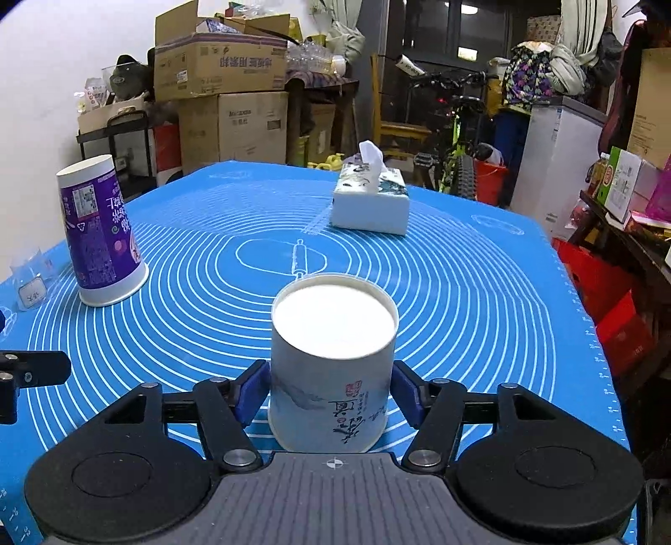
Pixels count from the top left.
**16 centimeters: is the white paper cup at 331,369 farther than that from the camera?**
no

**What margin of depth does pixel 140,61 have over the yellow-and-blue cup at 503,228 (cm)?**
The camera can't see the yellow-and-blue cup from here.

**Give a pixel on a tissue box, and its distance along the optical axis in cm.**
371,197, 33 centimeters

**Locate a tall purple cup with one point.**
101,235

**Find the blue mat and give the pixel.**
461,294

